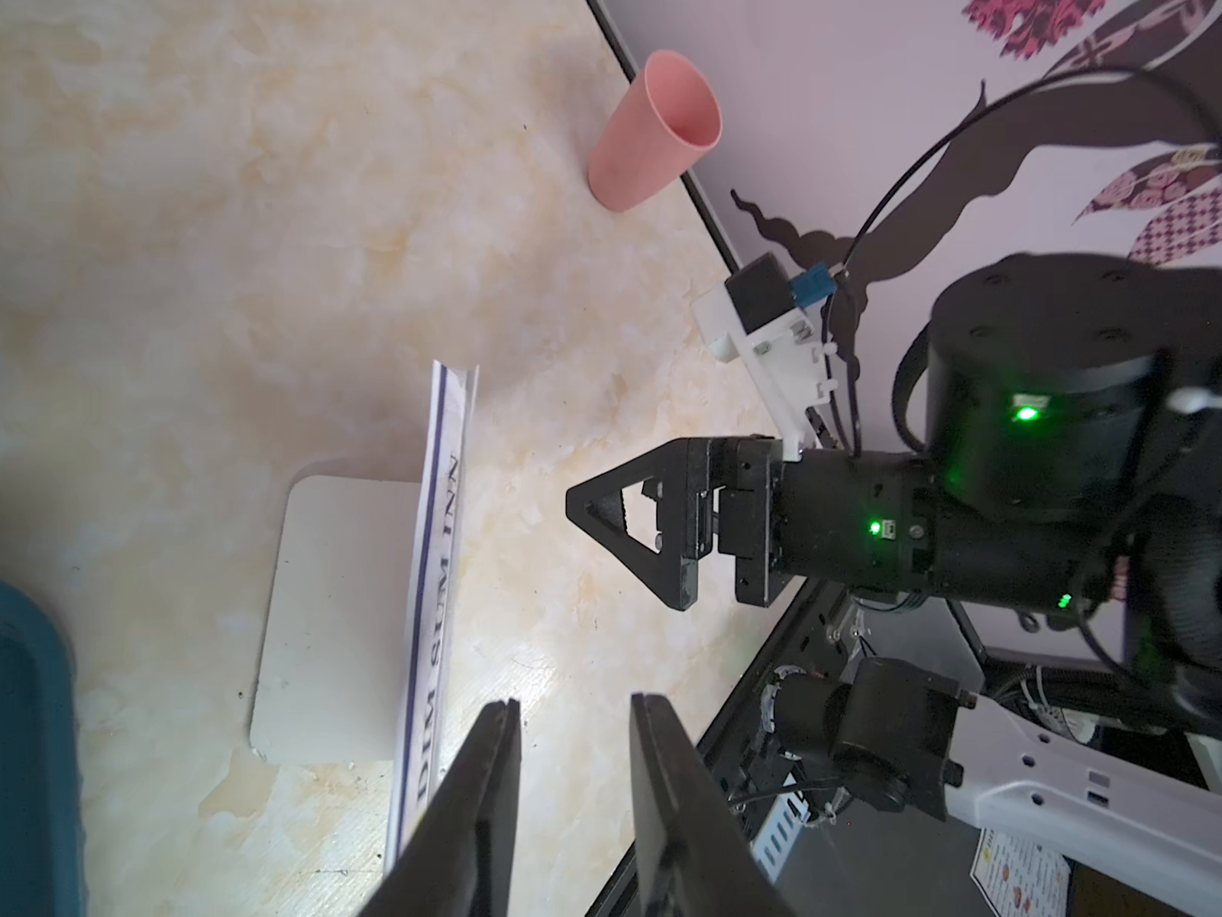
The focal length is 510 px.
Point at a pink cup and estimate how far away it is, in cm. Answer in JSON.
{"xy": [664, 128], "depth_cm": 38.0}
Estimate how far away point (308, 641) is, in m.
0.29
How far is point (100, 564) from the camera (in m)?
0.26
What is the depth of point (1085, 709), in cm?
57.9
